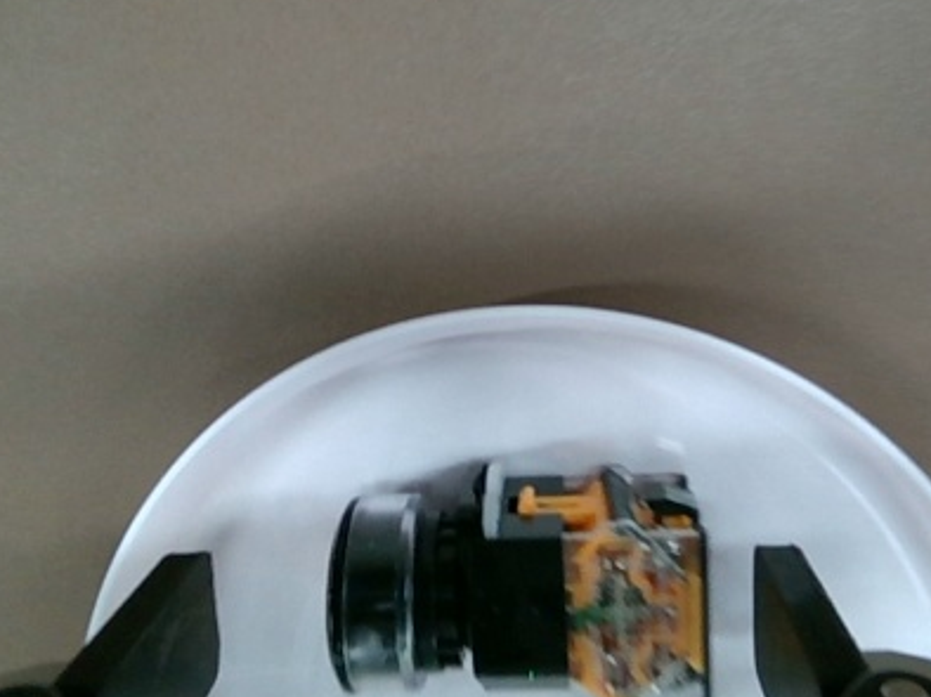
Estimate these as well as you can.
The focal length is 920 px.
Question: Does the orange switch seen at 521,587 lie closer than 0.9 inches to the tips of the claw? (Y/N)
Answer: Y.

